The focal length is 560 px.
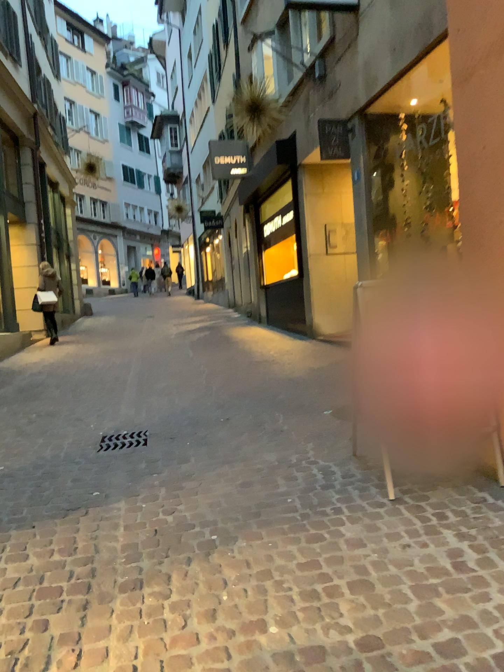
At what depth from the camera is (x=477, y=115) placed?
296 cm

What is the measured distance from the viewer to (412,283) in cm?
305

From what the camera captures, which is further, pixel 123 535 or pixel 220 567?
pixel 123 535

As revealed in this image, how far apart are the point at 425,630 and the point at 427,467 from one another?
4.71ft

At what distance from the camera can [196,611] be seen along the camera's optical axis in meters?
2.06

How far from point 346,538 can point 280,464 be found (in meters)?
1.02

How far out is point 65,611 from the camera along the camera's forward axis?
211 centimetres

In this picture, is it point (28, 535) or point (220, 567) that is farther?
point (28, 535)

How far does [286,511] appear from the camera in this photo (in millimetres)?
2818

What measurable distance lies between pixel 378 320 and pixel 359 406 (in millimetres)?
1702

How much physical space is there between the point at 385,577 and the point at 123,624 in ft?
3.31

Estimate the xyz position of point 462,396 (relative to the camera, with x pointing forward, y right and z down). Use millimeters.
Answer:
(3049, 1156, 371)

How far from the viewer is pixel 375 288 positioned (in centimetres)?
305

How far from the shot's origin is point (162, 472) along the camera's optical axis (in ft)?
11.4

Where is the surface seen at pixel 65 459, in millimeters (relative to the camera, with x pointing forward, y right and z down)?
(3816, -1269, 895)

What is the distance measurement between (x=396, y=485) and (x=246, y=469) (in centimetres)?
91

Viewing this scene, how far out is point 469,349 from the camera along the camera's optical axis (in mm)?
3070

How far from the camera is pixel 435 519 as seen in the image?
261cm

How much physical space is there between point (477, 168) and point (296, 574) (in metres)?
2.24

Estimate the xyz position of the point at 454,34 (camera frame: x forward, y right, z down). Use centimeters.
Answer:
(301, 110, -159)
